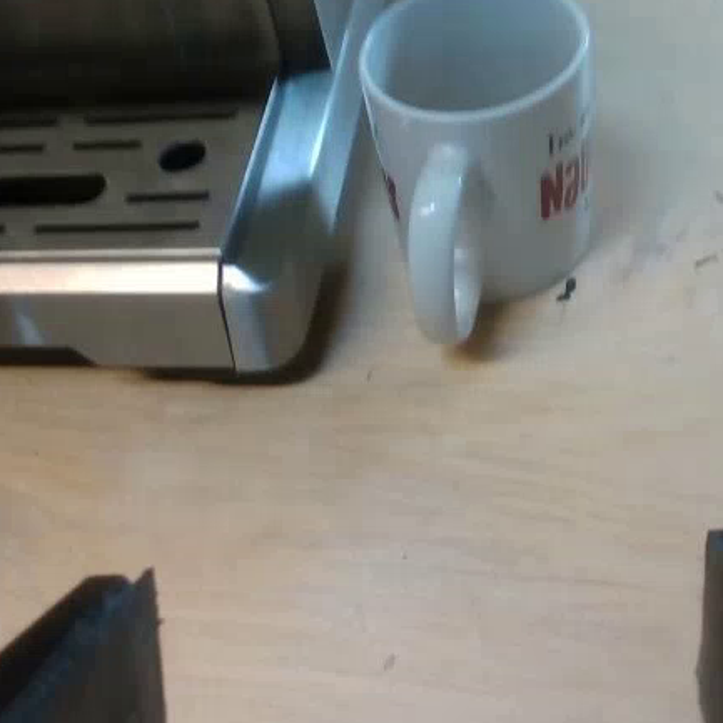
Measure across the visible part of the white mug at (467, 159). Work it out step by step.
Actual size: about 7.5 cm
Edge pixels: (385, 179), (588, 130)
Size in the image = sqrt((588 - 385)^2 + (179 - 130)^2) = 209 px
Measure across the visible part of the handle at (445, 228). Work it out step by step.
Actual size: about 6.9 cm
Edge pixels: (439, 343), (450, 146)
Size in the image = sqrt((450 - 439)^2 + (343 - 146)^2) = 197 px
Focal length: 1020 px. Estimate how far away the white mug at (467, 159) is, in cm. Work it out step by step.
Depth = focal length * actual size / size in the image = 1020 * 7.5 / 209 = 36.6 cm
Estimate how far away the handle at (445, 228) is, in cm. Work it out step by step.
Depth = focal length * actual size / size in the image = 1020 * 6.9 / 197 = 35.7 cm
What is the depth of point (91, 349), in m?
0.40
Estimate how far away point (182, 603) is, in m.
0.35
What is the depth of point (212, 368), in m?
0.41
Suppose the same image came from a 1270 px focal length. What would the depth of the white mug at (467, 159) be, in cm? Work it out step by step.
Depth = focal length * actual size / size in the image = 1270 * 7.5 / 209 = 45.6 cm
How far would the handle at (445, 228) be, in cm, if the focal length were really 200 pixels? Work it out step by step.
Depth = focal length * actual size / size in the image = 200 * 6.9 / 197 = 7.0 cm
